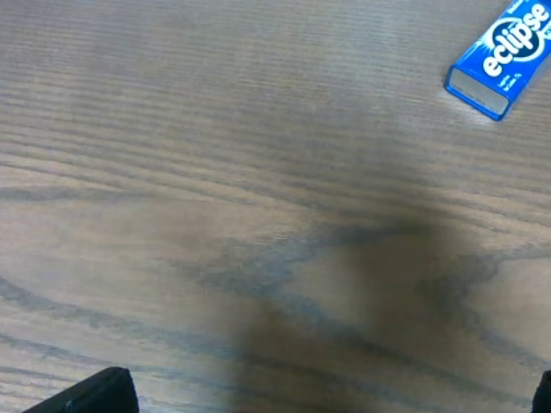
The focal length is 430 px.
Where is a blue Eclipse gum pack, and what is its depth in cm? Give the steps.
Pixel: (489, 77)
Edge pixels: (487, 31), (535, 71)
Size in the image = √((535 − 487)² + (71 − 31)²) = 62 px
Actual size ≈ 3.4 cm
Depth = focal length × actual size / size in the image = 430 × 3.4 / 62 = 23.6 cm
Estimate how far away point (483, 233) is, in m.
0.216
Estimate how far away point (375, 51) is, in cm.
26.0
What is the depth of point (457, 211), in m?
0.221
